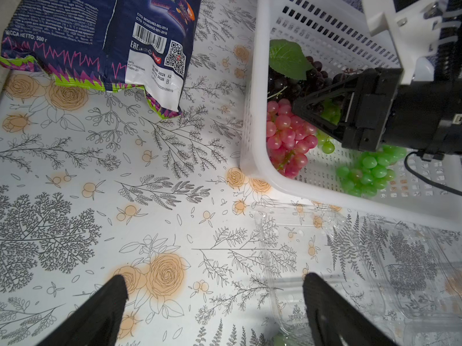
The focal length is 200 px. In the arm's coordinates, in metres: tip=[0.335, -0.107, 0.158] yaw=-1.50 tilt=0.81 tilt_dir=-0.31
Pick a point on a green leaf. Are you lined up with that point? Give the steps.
Green leaf: pixel (289, 61)
Spot straight below the gripper: (166, 251)
Offset right in the image ≈ 0.142 m
Offset up in the image ≈ 0.231 m
Image right, in the arm's axes = (cos(yaw), sin(yaw)) = (cos(-1.50), sin(-1.50)) = (0.071, -0.997)
Image up, in the arm's axes = (-sin(yaw), cos(yaw)) = (0.997, 0.071)
Move = offset right · image right + offset up · image up = 0.142 · (0.071, -0.997) + 0.231 · (0.997, 0.071) = (0.240, -0.125) m
New position = tip + move = (0.335, -0.107) + (0.240, -0.125) = (0.575, -0.232) m
Length of the move = √(0.240² + (-0.125)²) = 0.271 m
Lined up (within 0.02 m)? 0.271 ≥ 0.02, so no
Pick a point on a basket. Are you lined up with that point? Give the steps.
Basket: pixel (325, 25)
Spot straight below the gripper: (166, 251)
Offset right in the image ≈ 0.196 m
Offset up in the image ≈ 0.289 m
Image right, in the arm's axes = (cos(yaw), sin(yaw)) = (cos(-1.50), sin(-1.50)) = (0.071, -0.997)
Image up, in the arm's axes = (-sin(yaw), cos(yaw)) = (0.997, 0.071)
Move = offset right · image right + offset up · image up = 0.196 · (0.071, -0.997) + 0.289 · (0.997, 0.071) = (0.302, -0.175) m
New position = tip + move = (0.335, -0.107) + (0.302, -0.175) = (0.637, -0.282) m
Length of the move = √(0.302² + (-0.175)²) = 0.349 m
Lined up (within 0.02 m)? 0.349 ≥ 0.02, so no
